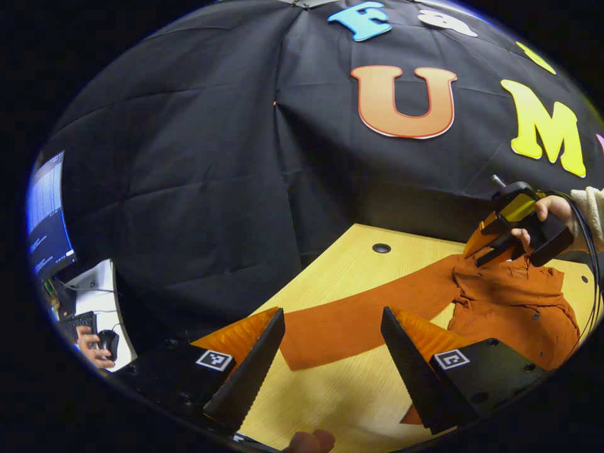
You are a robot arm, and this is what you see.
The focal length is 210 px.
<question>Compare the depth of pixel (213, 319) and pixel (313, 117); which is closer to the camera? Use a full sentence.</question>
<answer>When pixel (213, 319) and pixel (313, 117) are compared by distance to the camera, the closer is pixel (313, 117).</answer>
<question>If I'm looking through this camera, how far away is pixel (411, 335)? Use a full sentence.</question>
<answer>In this image, the depth of pixel (411, 335) is roughly 9.1 cm.</answer>
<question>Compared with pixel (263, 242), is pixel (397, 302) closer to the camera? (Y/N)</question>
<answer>Y</answer>
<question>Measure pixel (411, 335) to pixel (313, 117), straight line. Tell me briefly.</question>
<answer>From pixel (411, 335) to pixel (313, 117) it is 60.9 cm.</answer>
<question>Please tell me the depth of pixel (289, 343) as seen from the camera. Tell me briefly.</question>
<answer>Measured from the camera, pixel (289, 343) is 24.7 cm away.</answer>
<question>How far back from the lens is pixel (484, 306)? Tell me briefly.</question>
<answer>The distance from the camera to pixel (484, 306) is 21.9 cm.</answer>
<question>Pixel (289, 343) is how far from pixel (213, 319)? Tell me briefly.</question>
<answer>distance from pixel (213, 319) to pixel (289, 343) is roughly 54.6 cm</answer>
